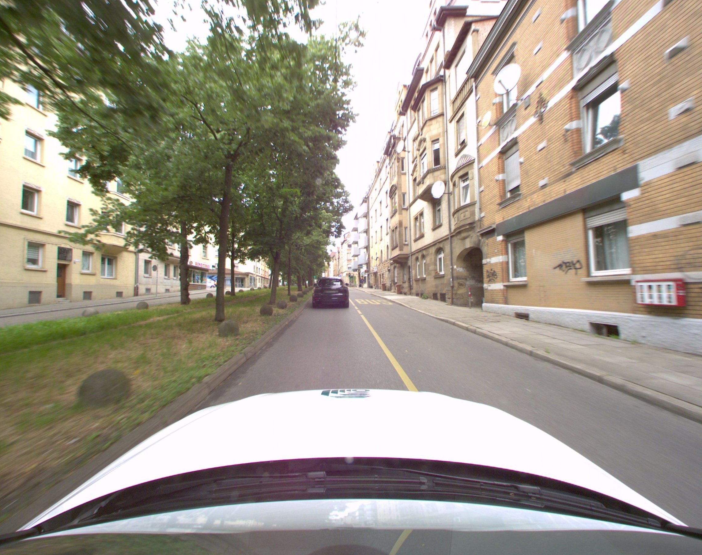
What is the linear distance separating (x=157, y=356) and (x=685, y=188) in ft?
33.4

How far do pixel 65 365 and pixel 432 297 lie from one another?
18.5 metres

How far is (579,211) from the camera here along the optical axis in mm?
8319

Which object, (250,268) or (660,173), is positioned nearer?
(660,173)

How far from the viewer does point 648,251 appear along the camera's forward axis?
645cm

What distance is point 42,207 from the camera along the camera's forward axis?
18.1 meters

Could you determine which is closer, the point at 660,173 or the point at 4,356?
the point at 4,356

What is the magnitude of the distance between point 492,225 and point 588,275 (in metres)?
4.70

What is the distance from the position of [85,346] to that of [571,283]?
11.9 meters

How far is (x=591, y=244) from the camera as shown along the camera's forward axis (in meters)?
8.14

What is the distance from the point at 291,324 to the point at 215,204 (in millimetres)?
4483

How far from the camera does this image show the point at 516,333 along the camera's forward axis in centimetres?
784

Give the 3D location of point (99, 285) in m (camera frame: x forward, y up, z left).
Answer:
(22.66, -0.59, 19.75)

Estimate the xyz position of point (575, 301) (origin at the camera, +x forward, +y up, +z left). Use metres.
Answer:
(8.57, -0.65, -6.28)

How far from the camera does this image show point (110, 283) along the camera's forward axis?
2367 cm

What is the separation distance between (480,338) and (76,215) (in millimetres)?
27251

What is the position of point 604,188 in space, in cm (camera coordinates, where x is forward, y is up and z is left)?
(741, 214, -613)

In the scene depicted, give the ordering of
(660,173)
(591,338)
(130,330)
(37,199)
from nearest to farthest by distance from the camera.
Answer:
(660,173), (591,338), (130,330), (37,199)

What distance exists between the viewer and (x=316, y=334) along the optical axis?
27.4ft

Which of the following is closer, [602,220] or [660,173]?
[660,173]

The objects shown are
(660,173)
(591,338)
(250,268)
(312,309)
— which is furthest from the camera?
(250,268)

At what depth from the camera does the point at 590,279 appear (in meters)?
7.91

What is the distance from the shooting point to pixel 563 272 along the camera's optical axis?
29.5ft
